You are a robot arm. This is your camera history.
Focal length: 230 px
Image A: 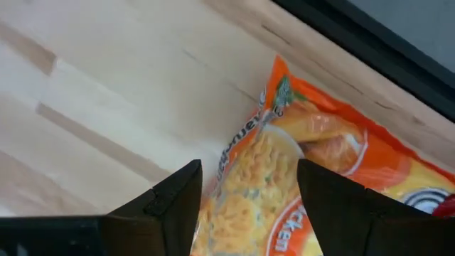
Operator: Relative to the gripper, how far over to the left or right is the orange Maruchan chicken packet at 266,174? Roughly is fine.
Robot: For the orange Maruchan chicken packet at 266,174: 1 centimetre to the right.
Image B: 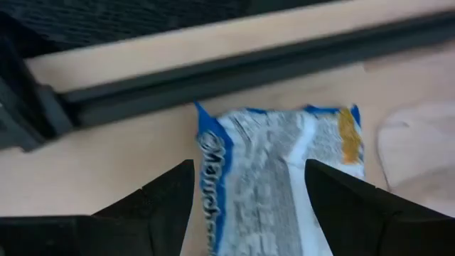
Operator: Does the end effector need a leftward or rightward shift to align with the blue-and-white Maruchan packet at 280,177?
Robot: Going by the photo, right.
